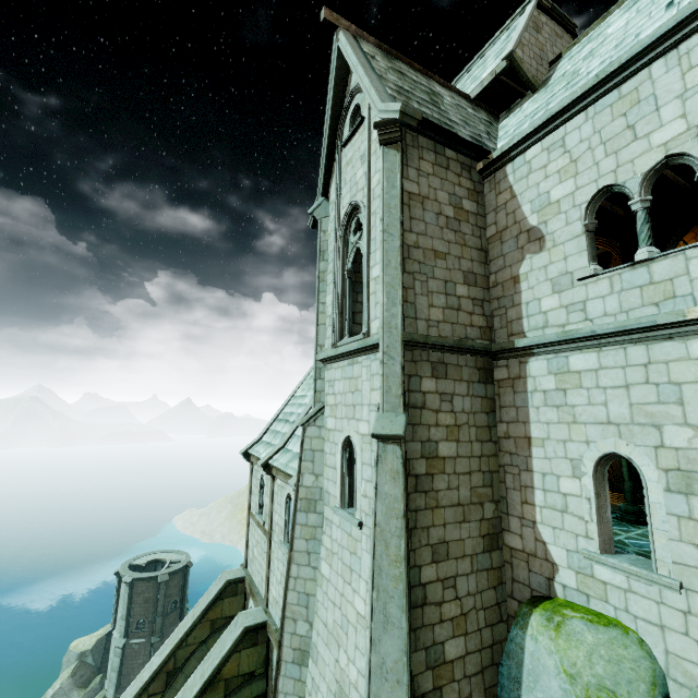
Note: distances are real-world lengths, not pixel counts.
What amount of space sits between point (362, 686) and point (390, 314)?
7888 millimetres

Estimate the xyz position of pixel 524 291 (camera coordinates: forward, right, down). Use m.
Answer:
(8.48, 4.26, -1.39)

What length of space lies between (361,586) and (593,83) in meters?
11.9

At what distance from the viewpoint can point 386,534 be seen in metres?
6.66

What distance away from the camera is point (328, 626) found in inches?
350

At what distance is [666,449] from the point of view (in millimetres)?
5824

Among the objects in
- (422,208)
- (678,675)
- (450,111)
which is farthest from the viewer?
(450,111)

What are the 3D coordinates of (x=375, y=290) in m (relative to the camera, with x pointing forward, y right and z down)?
(8.58, 0.66, -1.43)

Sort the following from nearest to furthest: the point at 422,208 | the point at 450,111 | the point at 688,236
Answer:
the point at 422,208 → the point at 450,111 → the point at 688,236

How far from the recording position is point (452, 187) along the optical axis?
9.33 meters

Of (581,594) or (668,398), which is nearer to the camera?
(668,398)

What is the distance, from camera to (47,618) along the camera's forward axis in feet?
207

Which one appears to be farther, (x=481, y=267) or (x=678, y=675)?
(x=481, y=267)

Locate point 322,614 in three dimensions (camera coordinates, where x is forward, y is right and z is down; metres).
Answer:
(9.27, -0.71, 7.06)

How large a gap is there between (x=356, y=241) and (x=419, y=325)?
360 centimetres

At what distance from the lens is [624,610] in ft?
20.1

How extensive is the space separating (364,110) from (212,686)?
19.8m

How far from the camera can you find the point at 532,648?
21.5 feet

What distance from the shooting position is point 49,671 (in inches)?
2053

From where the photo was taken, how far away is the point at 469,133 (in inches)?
444

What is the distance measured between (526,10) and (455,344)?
1412 cm

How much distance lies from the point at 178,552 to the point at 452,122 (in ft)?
161

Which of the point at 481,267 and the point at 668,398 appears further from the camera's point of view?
the point at 481,267
